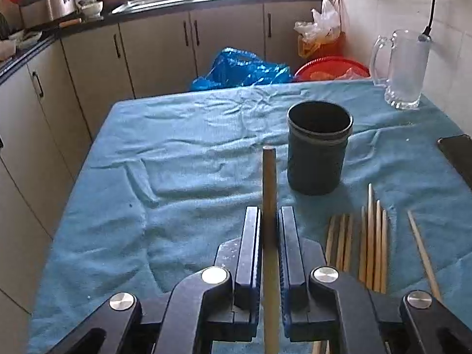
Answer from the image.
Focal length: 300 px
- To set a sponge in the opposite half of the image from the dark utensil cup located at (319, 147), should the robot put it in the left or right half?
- left
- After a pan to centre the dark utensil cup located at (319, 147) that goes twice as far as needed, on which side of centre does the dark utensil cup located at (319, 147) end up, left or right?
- left
